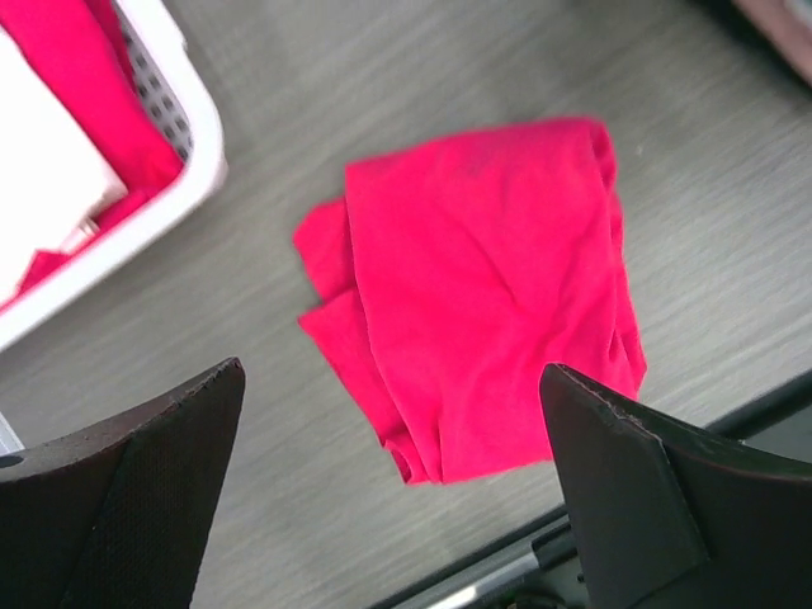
Operator: As seen in the picture, which way should the gripper move horizontally to close the gap between itself and the white basket at 179,104?
Robot: left
Operator: The white basket at 179,104 is fixed in place; which horizontal direction should the red cloth at 463,265 be shifted to reach it?
Robot: left
Operator: Considering only the image's vertical axis, to reach the white basket at 179,104, which way does the red cloth at 463,265 need to move?
Robot: up
